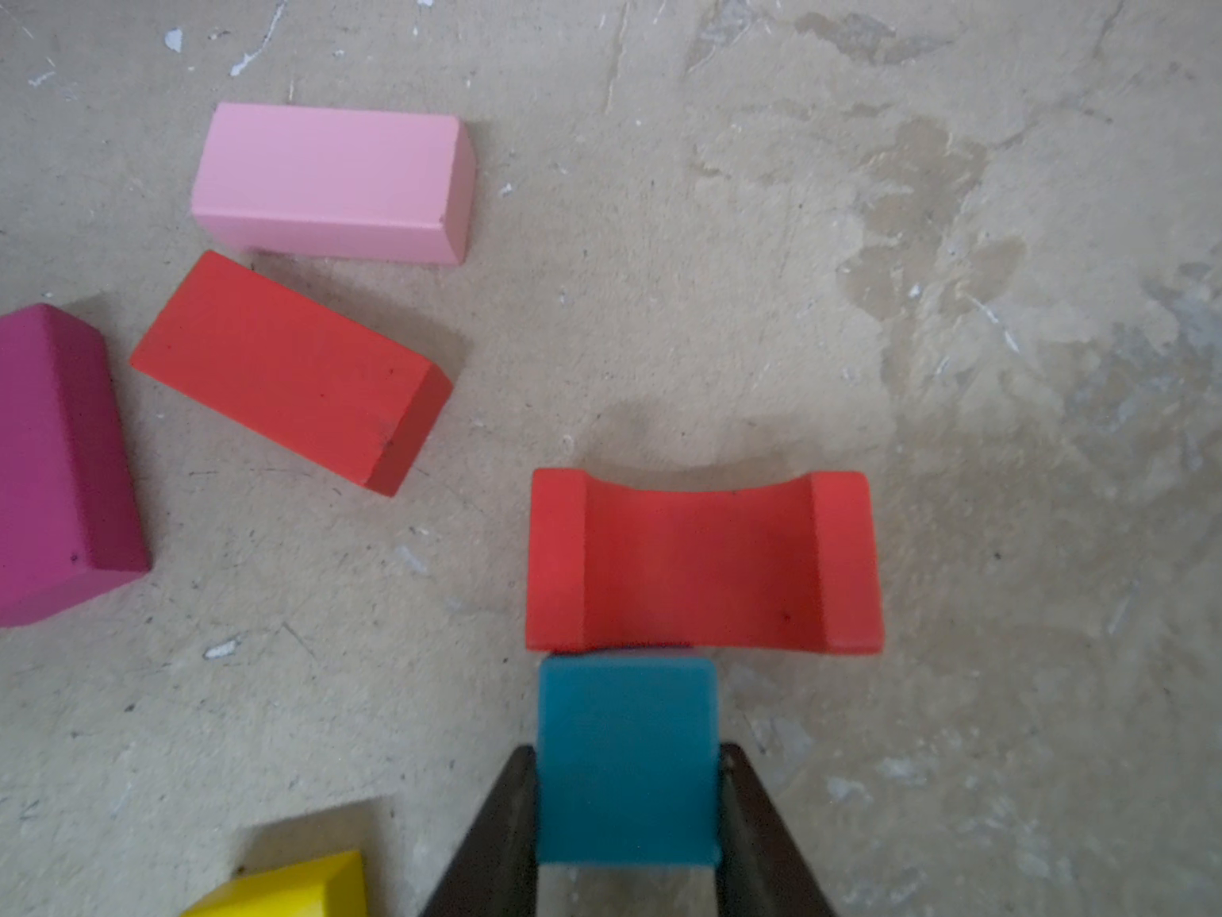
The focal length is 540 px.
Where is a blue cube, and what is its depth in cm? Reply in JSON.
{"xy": [624, 706], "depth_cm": 8.6}
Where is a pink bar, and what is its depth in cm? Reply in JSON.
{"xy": [328, 183], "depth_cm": 12.4}
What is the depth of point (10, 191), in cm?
14.1
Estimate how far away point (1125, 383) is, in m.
0.130
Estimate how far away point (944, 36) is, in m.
0.152
